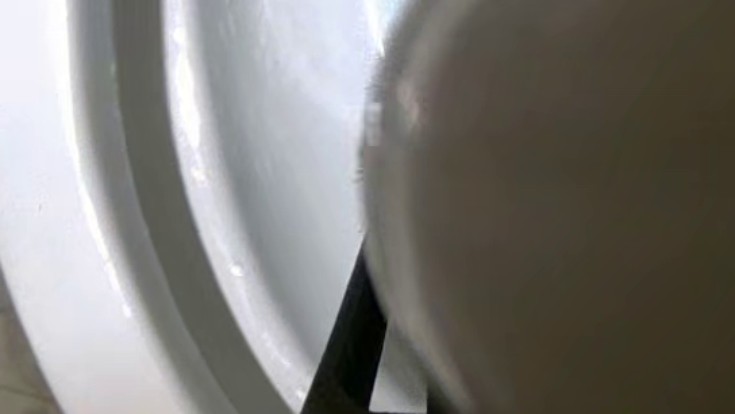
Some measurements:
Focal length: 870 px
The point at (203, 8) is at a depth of 13.5 inches.
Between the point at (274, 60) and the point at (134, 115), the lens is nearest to the point at (134, 115).
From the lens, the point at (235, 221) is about 13.5 inches away.
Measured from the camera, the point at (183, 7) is 13.2 inches away.
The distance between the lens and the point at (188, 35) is 13.3 inches.
